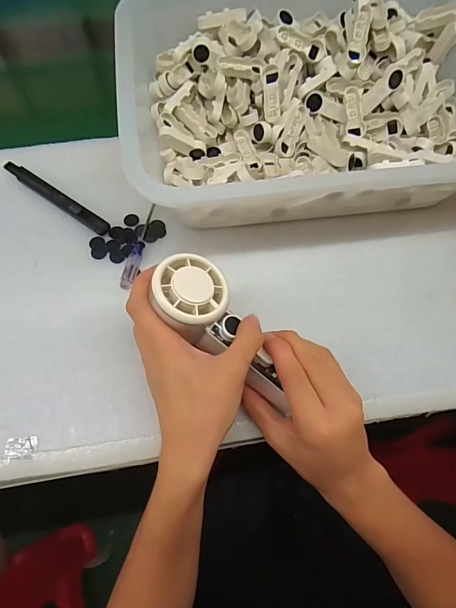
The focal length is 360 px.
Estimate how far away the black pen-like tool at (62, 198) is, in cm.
36.6
